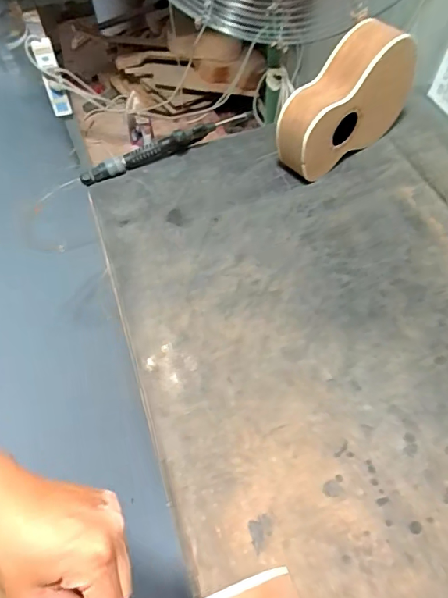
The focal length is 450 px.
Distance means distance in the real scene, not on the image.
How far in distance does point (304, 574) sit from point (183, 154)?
2.089 feet

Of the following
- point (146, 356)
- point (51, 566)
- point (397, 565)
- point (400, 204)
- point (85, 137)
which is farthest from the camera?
point (85, 137)

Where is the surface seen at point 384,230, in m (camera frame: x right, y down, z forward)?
(0.237, -0.101, 0.669)

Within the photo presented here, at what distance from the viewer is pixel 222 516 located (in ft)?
1.556

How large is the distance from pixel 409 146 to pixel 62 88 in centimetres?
112.3

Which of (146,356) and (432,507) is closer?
(432,507)

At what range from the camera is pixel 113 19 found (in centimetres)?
202.8

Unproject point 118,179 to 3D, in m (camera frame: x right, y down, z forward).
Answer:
(-0.177, -0.199, 0.757)

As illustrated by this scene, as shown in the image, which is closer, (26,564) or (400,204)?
(26,564)

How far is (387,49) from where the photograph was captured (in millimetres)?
620

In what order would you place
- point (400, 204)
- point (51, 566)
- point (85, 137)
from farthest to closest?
point (85, 137), point (400, 204), point (51, 566)

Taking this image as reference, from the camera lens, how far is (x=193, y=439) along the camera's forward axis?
0.520 m

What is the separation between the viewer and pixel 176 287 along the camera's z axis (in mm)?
626

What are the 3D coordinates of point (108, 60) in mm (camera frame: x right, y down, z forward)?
(-529, -1087, 2060)

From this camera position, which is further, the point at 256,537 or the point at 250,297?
the point at 250,297

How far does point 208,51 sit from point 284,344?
5.058 feet

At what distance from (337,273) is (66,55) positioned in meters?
2.006

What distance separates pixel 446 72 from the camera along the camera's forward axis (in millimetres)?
793

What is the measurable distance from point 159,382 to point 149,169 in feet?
1.271

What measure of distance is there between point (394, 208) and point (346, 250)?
0.115 m

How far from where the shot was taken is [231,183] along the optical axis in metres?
0.741

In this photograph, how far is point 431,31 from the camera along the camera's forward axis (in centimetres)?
97.0

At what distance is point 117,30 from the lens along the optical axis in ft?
6.767
